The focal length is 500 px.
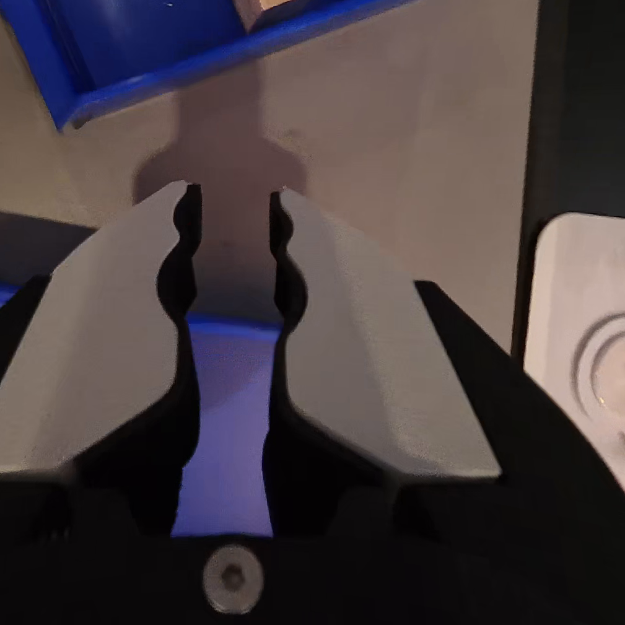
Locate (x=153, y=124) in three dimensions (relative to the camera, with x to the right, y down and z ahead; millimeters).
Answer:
(-95, -112, 270)

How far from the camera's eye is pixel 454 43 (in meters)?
0.328

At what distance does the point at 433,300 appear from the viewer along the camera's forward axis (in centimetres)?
9.5

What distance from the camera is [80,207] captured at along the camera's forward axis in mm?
265

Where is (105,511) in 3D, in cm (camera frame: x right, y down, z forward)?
(-2.4, 2.2, 5.8)

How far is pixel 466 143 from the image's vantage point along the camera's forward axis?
347 millimetres

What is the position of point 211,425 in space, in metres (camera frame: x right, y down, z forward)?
(-0.066, 0.066, 0.319)

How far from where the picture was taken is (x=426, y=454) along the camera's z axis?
0.234 feet

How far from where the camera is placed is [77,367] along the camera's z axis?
0.073 m

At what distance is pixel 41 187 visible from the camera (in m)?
0.255

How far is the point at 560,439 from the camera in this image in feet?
0.250

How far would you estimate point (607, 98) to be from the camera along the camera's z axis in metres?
0.381
